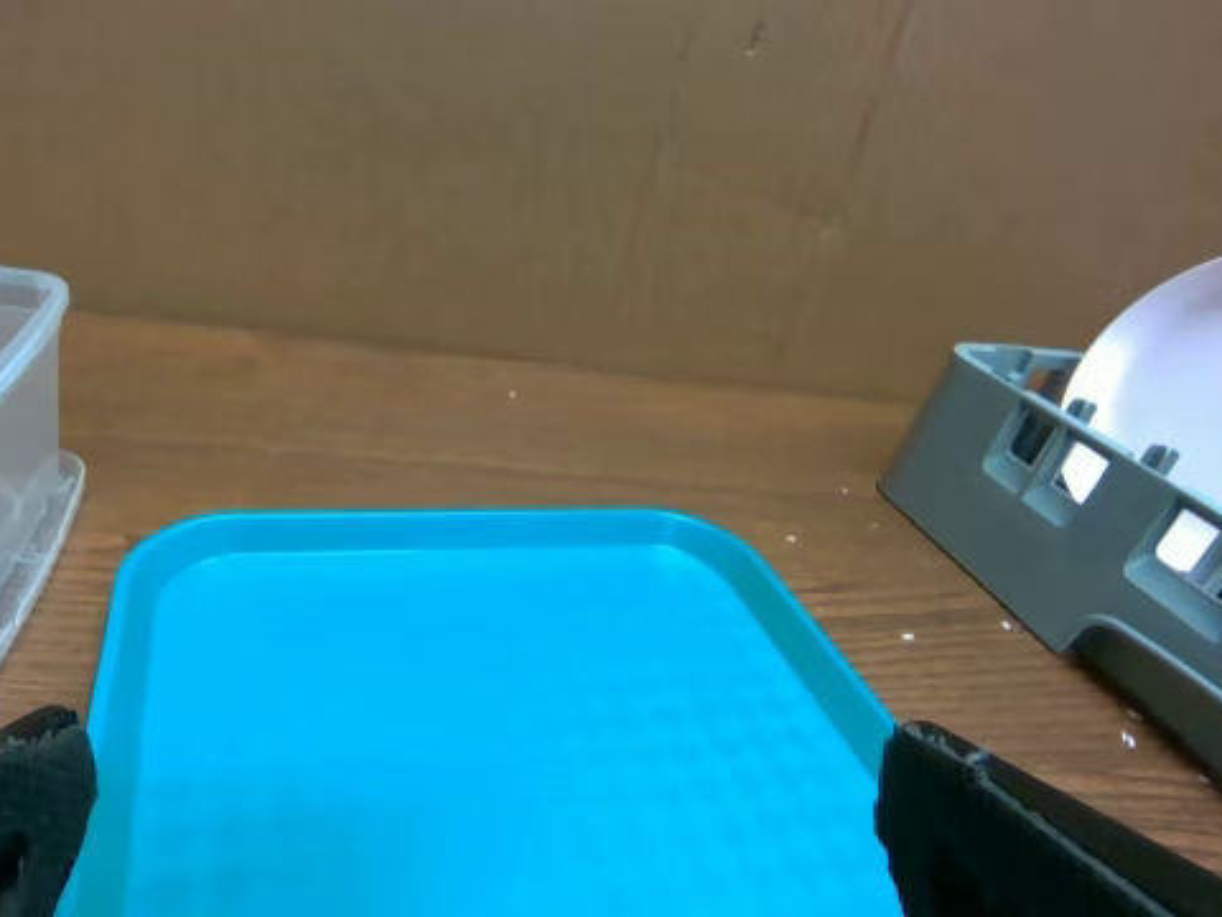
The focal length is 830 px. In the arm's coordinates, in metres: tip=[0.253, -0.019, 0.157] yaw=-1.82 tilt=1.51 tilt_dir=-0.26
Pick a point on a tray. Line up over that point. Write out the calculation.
Tray: pixel (518, 711)
Spot straight below the gripper: below the picture
Error right in the picture ≈ 0.040 m
Error up in the picture ≈ 0.166 m
Picture right, in the arm's axes = (cos(yaw), sin(yaw)) = (cos(-1.82), sin(-1.82)) = (-0.247, -0.969)
Picture up, in the arm's axes = (-sin(yaw), cos(yaw)) = (0.969, -0.247)
Move = error right × picture right + error up × picture up = 0.040 × (-0.247, -0.969) + 0.166 × (0.969, -0.247) = (0.151, -0.080) m
New position = tip + move = (0.253, -0.019) + (0.151, -0.080) = (0.404, -0.099) m
Length of the move = √(0.151² + (-0.080)²) = 0.171 m
Lined up before the move (within 0.02 m)? 0.171 ≥ 0.02, so no
